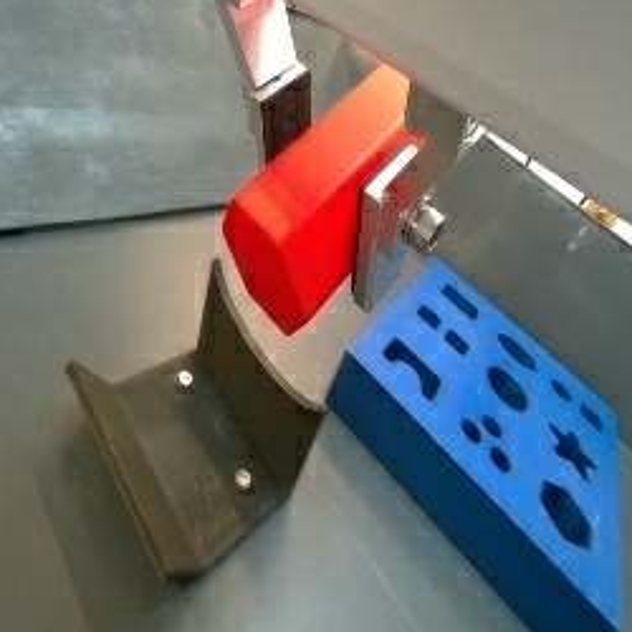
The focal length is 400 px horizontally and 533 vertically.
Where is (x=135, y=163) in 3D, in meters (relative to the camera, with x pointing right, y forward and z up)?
(-0.187, 0.403, 0.119)

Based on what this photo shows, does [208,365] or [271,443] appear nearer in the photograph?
[271,443]

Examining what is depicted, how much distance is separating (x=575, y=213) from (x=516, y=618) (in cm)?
39.7

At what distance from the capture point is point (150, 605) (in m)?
0.213

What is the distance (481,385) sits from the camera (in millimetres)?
365

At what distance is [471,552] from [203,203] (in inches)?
14.79

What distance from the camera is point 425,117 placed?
0.335 feet

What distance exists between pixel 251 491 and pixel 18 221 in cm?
26.6

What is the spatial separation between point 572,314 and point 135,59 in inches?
22.69

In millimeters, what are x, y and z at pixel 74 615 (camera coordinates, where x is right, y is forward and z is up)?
(-124, 198, -115)

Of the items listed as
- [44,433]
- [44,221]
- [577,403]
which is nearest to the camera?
[44,433]

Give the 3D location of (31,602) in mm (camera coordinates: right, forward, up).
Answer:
(-143, 195, -109)

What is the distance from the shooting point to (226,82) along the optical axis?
1.609 feet

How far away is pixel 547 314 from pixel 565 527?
274 millimetres

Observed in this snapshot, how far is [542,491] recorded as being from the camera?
0.324m

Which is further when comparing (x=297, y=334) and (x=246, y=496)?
(x=297, y=334)

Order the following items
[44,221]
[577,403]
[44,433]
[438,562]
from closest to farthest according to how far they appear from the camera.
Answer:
1. [44,433]
2. [438,562]
3. [44,221]
4. [577,403]

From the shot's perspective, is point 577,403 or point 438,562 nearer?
point 438,562

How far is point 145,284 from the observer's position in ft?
1.168

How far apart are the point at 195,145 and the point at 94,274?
0.175 metres

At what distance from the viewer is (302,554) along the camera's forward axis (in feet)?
0.858

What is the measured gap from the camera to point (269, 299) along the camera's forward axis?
129mm

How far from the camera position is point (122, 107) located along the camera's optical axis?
0.398 metres
